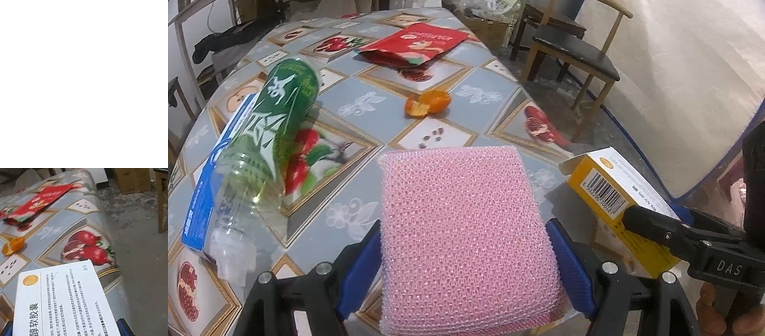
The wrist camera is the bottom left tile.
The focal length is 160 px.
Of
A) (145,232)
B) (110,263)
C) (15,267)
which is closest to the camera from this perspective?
(110,263)

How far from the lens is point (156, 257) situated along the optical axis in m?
0.809

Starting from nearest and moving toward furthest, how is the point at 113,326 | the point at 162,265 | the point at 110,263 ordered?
1. the point at 113,326
2. the point at 110,263
3. the point at 162,265

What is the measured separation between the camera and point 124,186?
4.434ft

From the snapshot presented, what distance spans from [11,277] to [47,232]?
115 mm

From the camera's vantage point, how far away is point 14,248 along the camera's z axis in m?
0.290

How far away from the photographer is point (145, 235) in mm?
945

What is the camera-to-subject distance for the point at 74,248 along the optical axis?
24.8 centimetres

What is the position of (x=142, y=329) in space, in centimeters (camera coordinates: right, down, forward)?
(24.5, 29.7, 56.3)

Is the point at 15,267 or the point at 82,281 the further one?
the point at 15,267

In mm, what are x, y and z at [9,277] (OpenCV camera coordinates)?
(-127, 41, 249)

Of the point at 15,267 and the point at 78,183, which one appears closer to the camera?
the point at 15,267

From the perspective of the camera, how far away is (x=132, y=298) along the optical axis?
2.223 feet

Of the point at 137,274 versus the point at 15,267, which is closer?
the point at 15,267

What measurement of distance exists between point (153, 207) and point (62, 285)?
1230 mm

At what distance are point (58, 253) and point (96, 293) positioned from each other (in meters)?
0.144

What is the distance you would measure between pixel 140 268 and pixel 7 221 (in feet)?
2.115

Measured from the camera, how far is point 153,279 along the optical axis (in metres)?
0.717

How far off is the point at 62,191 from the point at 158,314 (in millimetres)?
587

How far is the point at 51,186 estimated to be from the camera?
0.528 metres

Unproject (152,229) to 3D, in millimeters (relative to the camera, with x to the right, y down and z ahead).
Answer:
(443, -155, 968)

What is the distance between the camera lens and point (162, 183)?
128.4 cm

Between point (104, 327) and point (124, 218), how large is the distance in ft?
3.645
